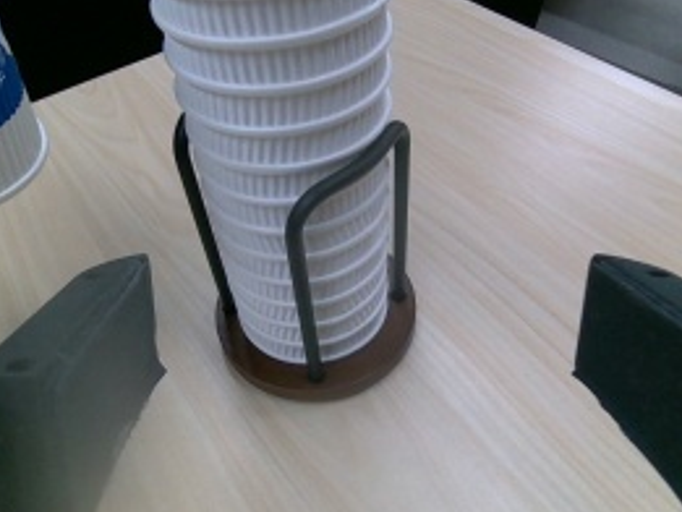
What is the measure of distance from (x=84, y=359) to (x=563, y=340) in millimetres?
273

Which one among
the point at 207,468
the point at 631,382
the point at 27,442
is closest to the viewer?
the point at 27,442

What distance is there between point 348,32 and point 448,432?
185 mm

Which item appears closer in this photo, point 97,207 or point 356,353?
point 356,353

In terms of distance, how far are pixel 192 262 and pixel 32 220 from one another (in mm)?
127

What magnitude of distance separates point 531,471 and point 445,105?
0.280 m

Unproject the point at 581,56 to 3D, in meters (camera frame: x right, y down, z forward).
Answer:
(0.198, -0.166, 0.474)

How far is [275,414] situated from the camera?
0.908ft

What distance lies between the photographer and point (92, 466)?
0.233 feet

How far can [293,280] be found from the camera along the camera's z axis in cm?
21.9

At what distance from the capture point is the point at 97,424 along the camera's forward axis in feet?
0.236

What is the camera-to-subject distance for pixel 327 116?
181 mm

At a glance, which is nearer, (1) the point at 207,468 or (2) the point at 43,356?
(2) the point at 43,356

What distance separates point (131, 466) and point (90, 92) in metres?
0.346

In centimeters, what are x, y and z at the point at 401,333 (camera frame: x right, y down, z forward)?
(3.0, 3.9, 29.0)

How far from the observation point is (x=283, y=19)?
0.156m

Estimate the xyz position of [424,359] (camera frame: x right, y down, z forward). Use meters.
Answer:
(0.042, 0.053, 0.293)

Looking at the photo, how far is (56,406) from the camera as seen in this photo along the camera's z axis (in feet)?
0.206

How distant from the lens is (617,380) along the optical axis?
90 millimetres

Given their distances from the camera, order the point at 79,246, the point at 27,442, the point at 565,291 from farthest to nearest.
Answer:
the point at 79,246 > the point at 565,291 > the point at 27,442

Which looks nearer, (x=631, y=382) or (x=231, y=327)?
(x=631, y=382)

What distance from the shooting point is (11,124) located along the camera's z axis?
0.564 ft

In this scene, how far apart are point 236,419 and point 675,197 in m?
0.298
